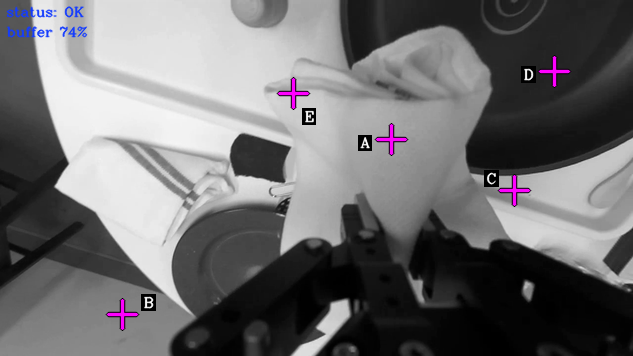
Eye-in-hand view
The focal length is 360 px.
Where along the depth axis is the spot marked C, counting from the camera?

It's 42.0 cm away.

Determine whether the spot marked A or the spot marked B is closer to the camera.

Closer: the spot marked A

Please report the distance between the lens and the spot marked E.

It's about 16.2 cm away.

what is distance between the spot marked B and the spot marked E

Roughly 156.6 cm in a straight line.

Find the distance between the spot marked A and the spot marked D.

It comes to 30.9 cm.

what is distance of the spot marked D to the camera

Maybe 35.5 cm.

